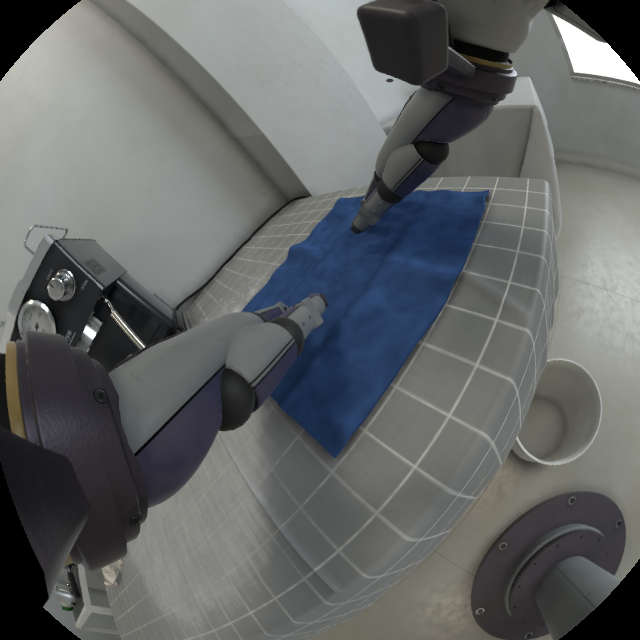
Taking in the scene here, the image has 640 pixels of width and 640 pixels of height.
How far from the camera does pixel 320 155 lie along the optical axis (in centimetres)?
50.7

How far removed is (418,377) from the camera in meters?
0.14

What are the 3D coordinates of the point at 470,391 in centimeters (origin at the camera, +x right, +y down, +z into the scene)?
(8.9, 4.2, 11.8)

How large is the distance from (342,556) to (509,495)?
0.78m

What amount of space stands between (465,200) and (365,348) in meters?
0.20

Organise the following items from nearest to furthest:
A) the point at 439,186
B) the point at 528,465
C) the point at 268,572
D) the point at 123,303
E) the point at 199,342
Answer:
the point at 199,342
the point at 268,572
the point at 439,186
the point at 123,303
the point at 528,465

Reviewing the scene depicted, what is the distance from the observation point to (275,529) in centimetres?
12.4

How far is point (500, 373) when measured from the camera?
0.368 feet

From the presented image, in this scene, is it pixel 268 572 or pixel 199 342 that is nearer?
pixel 199 342

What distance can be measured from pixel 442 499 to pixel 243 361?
0.12 metres

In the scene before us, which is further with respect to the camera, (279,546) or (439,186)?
(439,186)

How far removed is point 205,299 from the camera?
496mm

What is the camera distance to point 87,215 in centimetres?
32.3

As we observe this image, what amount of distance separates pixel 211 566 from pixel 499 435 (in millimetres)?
255

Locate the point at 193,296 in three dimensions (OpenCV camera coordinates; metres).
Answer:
(-0.318, -0.059, 0.547)

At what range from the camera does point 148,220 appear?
1.392 ft

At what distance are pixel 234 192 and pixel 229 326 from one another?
0.57 m

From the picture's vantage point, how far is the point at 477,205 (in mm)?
192

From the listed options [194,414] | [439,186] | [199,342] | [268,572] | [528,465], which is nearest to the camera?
[194,414]

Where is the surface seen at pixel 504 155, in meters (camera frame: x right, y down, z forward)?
(0.570, -0.508, 0.461)

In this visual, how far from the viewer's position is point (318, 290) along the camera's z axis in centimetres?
25.5

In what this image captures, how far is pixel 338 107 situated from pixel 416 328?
678 mm

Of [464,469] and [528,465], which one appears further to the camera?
[528,465]
